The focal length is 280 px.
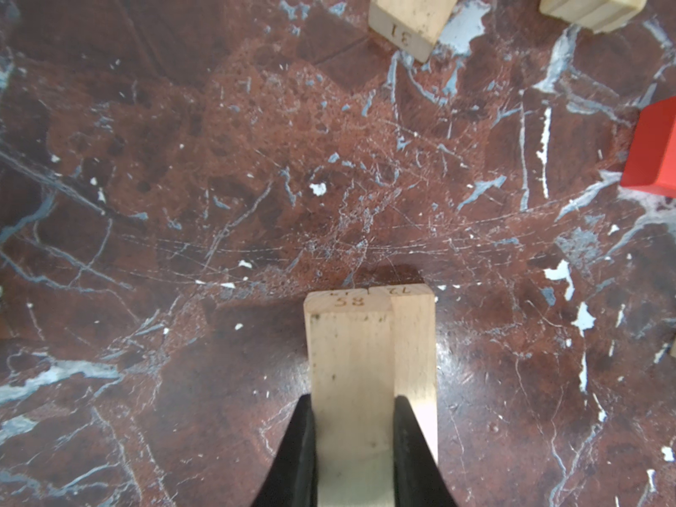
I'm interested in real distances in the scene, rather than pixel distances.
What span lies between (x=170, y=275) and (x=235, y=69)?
0.081 m

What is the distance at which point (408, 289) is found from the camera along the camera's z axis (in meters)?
0.112

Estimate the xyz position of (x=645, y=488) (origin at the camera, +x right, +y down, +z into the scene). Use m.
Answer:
(0.153, 0.109, 0.128)

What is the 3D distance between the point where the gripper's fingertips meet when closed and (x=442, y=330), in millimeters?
51

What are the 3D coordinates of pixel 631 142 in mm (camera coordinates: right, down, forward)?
(119, -42, 105)

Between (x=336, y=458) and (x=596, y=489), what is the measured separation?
0.472 feet

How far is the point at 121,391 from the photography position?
0.135 m

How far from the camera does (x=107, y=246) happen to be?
0.410 ft

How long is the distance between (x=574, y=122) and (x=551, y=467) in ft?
0.486

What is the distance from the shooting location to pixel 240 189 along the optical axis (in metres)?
0.118

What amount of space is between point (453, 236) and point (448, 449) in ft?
0.311

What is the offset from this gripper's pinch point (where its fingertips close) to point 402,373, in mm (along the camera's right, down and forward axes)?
(18, -7, 16)

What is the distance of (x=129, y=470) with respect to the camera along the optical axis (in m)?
0.141

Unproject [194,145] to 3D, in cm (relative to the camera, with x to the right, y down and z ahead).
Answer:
(-5.5, -3.9, 11.6)

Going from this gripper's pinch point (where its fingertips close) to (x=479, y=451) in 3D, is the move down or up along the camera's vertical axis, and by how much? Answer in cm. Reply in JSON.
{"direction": "down", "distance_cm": 3.7}

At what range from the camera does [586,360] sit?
12.0cm

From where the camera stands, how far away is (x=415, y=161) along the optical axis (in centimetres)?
11.2

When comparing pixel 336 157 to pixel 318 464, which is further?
pixel 336 157

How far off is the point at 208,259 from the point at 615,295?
17.6cm

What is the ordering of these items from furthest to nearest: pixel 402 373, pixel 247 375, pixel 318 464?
1. pixel 247 375
2. pixel 402 373
3. pixel 318 464

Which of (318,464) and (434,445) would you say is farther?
(434,445)

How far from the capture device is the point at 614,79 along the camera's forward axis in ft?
0.335

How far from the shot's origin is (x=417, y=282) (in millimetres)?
119

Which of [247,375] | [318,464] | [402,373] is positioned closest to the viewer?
[318,464]

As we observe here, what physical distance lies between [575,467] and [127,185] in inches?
9.18

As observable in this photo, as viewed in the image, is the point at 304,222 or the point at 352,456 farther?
the point at 304,222

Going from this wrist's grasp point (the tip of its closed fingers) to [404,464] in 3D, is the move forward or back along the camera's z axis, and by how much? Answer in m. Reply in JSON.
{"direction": "back", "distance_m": 0.027}
